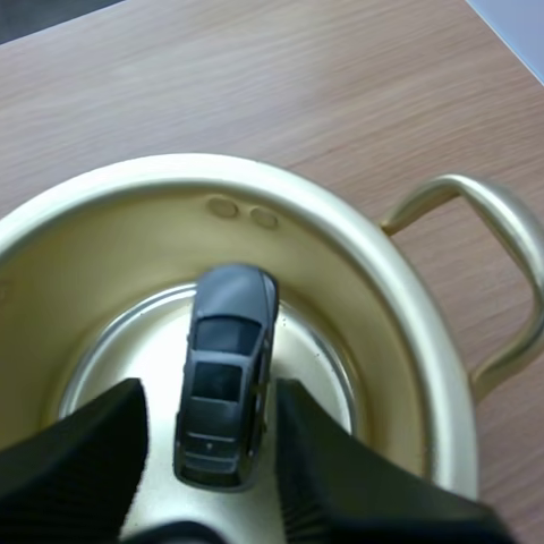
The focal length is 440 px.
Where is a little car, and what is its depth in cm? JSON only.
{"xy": [226, 375], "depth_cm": 11.3}
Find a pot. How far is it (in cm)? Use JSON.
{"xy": [33, 261], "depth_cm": 14.9}
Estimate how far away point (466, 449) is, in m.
0.099
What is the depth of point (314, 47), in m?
0.257
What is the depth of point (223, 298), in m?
0.121
